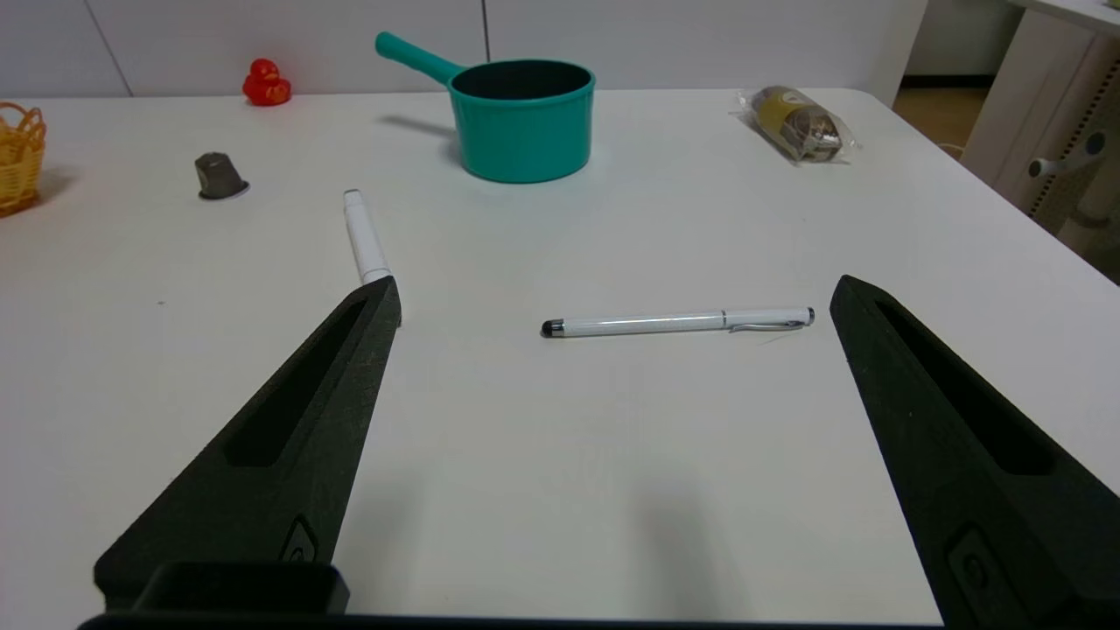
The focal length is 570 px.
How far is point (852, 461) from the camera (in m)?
0.24
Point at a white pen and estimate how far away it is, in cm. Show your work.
Pixel: (678, 323)
Edge pixels: (541, 331), (814, 317)
Apparent size = √((814 - 541)² + (331 - 317)²) = 273 px
True size ≈ 14.6 cm
Distance from the camera = focal length × true size / apparent size = 570 × 14.6 / 273 = 30.5 cm
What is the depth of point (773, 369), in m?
0.28
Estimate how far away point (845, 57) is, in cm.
58.0
